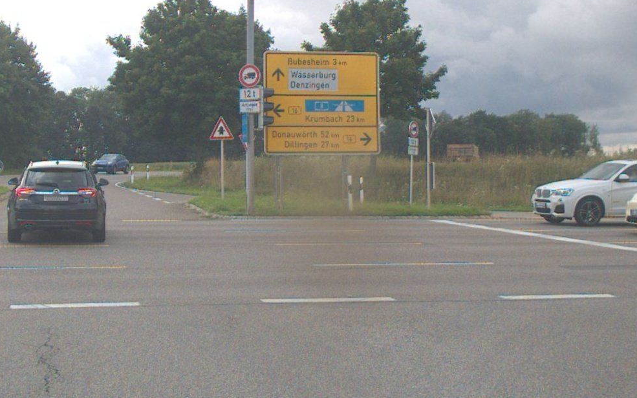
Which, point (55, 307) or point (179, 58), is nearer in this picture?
point (55, 307)

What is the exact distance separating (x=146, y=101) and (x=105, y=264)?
146ft

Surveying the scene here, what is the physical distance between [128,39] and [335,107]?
32.7 m

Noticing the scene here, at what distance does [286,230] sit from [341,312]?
11.4m

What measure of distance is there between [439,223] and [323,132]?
18.7 ft

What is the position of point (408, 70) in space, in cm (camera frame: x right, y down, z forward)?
(385, -534, 4579)

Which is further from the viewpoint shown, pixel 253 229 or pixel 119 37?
pixel 119 37

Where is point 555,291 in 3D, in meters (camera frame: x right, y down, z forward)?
(2.91, 1.08, 13.31)

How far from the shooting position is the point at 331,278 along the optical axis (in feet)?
46.2

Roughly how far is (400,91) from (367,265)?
31544 mm

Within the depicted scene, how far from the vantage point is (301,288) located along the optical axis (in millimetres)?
13037

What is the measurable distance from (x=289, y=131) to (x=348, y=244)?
35.8 ft

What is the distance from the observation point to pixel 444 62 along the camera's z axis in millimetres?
48734

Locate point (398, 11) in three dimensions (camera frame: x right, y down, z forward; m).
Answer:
(3.51, -7.96, 46.81)

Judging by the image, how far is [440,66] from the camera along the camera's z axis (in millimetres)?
48764

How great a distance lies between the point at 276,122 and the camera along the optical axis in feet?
97.5

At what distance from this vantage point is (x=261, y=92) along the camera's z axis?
2854cm

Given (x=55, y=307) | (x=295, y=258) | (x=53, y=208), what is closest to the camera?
(x=55, y=307)

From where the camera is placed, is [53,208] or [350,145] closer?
[53,208]

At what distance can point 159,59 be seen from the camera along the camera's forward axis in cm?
5821

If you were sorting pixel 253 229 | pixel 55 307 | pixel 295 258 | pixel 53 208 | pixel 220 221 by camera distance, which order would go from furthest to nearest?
1. pixel 220 221
2. pixel 253 229
3. pixel 53 208
4. pixel 295 258
5. pixel 55 307

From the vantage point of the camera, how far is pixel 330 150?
3020 centimetres

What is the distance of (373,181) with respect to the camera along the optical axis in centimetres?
4725
